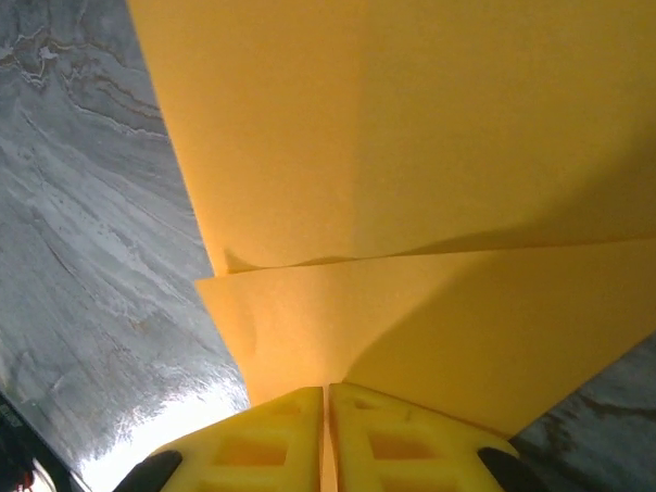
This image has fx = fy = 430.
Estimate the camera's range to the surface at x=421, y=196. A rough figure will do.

Roughly 7 cm.

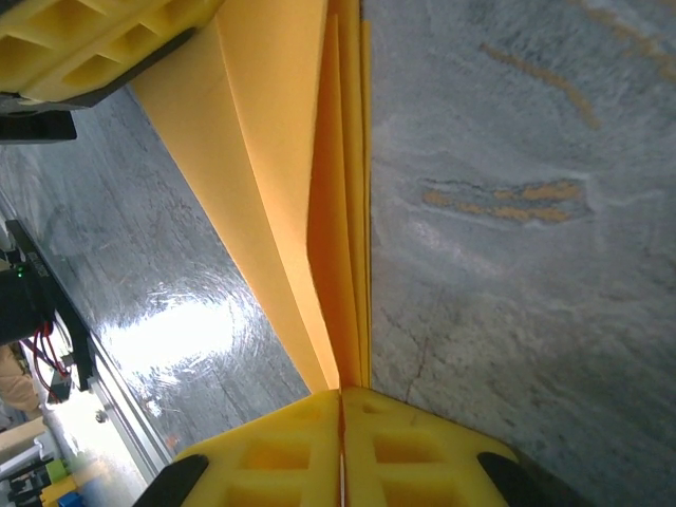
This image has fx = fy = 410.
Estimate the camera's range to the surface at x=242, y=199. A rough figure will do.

Roughly 10 cm.

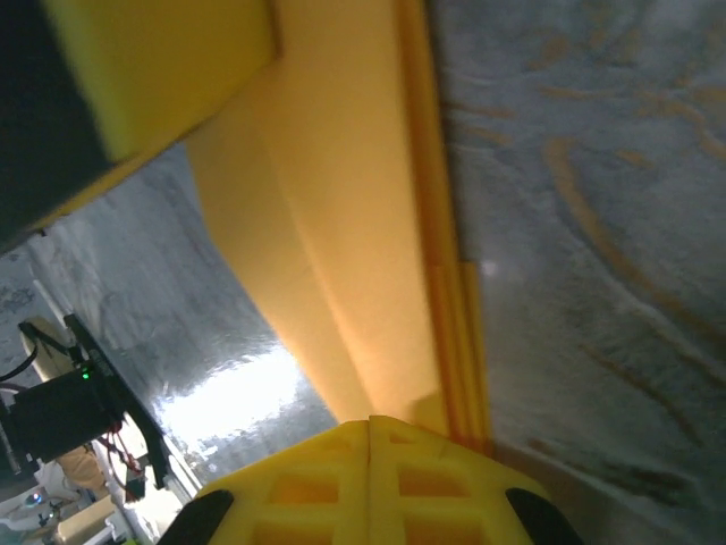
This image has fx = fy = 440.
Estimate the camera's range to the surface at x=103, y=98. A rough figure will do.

Roughly 7 cm.

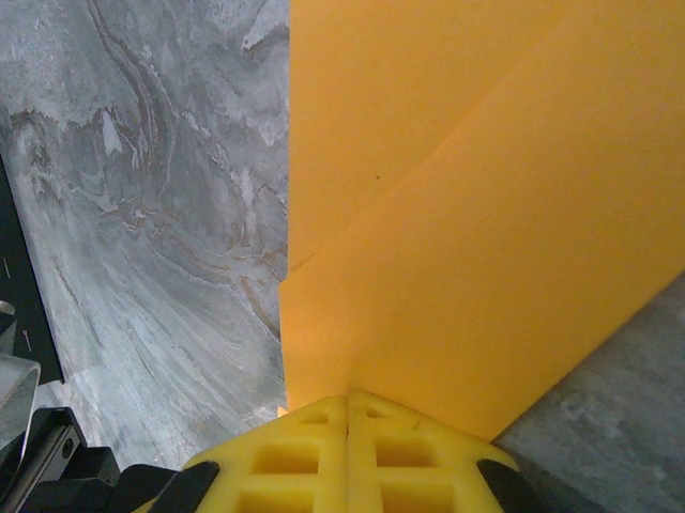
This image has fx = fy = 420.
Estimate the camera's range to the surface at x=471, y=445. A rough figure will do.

Roughly 7 cm.

